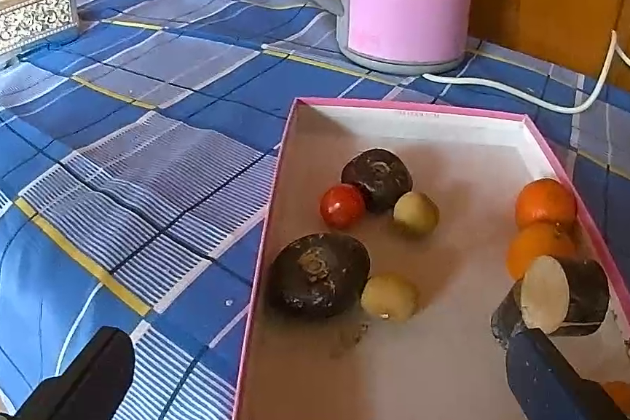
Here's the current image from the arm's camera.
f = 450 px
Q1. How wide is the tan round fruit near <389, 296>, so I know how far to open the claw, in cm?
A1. The real width of the tan round fruit near <389, 296> is roughly 2.7 centimetres.

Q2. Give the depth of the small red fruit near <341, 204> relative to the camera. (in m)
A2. The z-distance from the camera to the small red fruit near <341, 204> is 0.254 metres.

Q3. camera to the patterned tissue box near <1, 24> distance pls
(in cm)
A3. Measured from the camera, the patterned tissue box near <1, 24> is 46.7 centimetres away.

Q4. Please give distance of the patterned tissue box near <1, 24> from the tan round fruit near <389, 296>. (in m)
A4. The estimated distance from the tan round fruit near <389, 296> to the patterned tissue box near <1, 24> is 0.609 metres.

